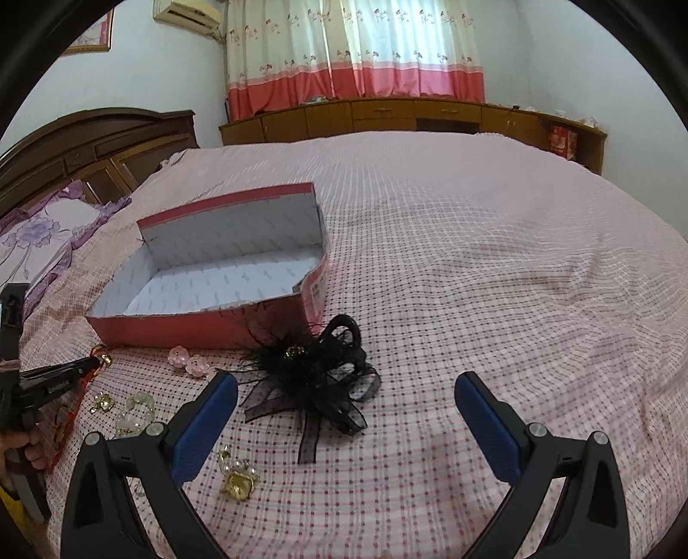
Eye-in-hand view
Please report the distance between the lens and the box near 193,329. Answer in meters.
0.183

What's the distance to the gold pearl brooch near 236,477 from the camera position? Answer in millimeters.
117

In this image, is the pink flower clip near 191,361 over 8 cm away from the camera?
Yes.

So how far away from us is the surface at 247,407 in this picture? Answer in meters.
0.157

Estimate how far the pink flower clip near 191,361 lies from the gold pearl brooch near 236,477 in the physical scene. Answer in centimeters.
10.3

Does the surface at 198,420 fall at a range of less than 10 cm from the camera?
Yes.

